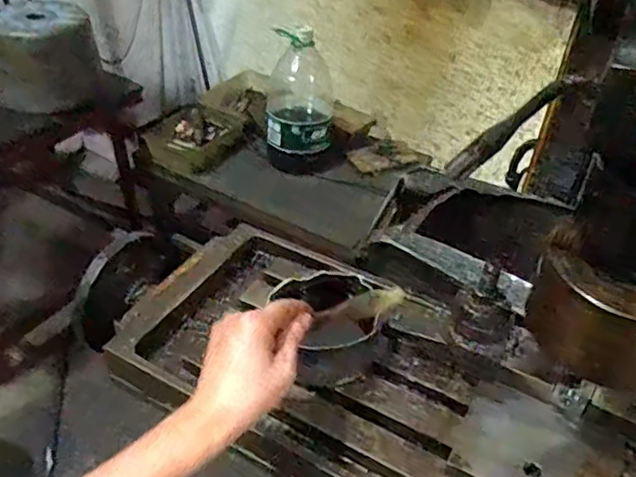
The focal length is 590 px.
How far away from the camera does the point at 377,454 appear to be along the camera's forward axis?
1.662ft

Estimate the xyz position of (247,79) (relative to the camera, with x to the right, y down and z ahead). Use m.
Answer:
(-0.226, -0.507, 1.882)

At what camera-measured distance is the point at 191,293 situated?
65.9 centimetres

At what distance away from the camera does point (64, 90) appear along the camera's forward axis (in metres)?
1.50

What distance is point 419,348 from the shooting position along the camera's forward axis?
580 millimetres

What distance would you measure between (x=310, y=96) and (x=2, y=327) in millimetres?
1037

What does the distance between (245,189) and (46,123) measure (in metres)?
0.55

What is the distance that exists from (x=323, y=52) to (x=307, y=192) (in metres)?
0.52

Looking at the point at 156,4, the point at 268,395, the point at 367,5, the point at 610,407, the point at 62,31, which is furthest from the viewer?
the point at 156,4

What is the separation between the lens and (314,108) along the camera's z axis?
1574 millimetres

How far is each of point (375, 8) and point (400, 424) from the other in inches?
55.91

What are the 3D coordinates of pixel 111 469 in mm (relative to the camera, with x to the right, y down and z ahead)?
(-132, 147, 377)

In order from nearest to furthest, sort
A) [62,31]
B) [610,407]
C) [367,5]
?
[610,407]
[62,31]
[367,5]

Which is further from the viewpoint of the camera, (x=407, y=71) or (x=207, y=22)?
(x=207, y=22)

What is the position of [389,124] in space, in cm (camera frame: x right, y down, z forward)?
(23.3, -36.9, 191.5)

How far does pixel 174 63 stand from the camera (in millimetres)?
2240

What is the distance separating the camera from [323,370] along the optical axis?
0.56m

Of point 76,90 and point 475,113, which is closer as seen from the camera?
point 76,90

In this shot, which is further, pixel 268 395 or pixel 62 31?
pixel 62 31

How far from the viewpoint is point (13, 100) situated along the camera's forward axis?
4.902ft

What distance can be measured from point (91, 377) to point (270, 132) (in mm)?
868

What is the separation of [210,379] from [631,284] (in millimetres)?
308

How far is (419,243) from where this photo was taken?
69.1 centimetres
